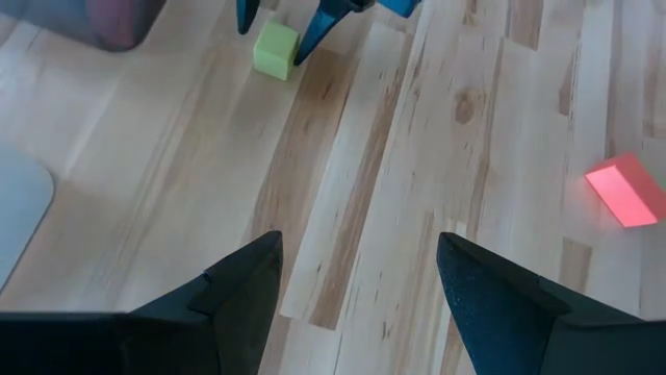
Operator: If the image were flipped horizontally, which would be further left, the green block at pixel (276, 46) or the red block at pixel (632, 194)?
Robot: the red block
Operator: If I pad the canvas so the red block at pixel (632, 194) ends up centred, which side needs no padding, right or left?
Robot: left
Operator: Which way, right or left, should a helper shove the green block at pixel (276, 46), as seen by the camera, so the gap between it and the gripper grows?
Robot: left
